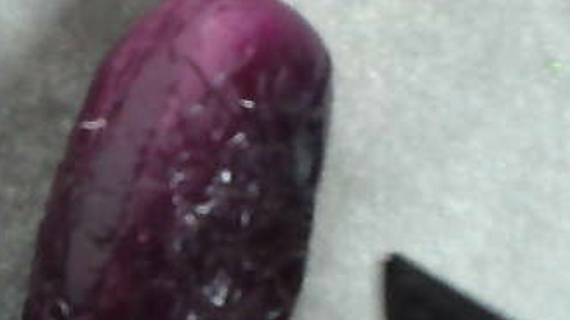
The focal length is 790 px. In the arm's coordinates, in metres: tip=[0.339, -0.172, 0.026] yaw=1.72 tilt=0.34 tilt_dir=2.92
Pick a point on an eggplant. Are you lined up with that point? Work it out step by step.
Eggplant: at (172, 260)
Where the gripper would land: (184, 282)
Error right in the picture ≈ -0.004 m
Error up in the picture ≈ 0.008 m
Picture right, in the arm's axes = (cos(yaw), sin(yaw)) = (cos(1.72), sin(1.72)) = (-0.149, 0.989)
Picture up, in the arm's axes = (-sin(yaw), cos(yaw)) = (-0.989, -0.149)
Move = error right × picture right + error up × picture up = -0.004 × (-0.149, 0.989) + 0.008 × (-0.989, -0.149) = (-0.007, -0.005) m
Target = tip + move = (0.339, -0.172) + (-0.007, -0.005) = (0.332, -0.177) m
Length of the move = √((-0.007)² + (-0.005)²) = 0.009 m
Lined up (within 0.02 m)? 0.009 < 0.02, so yes
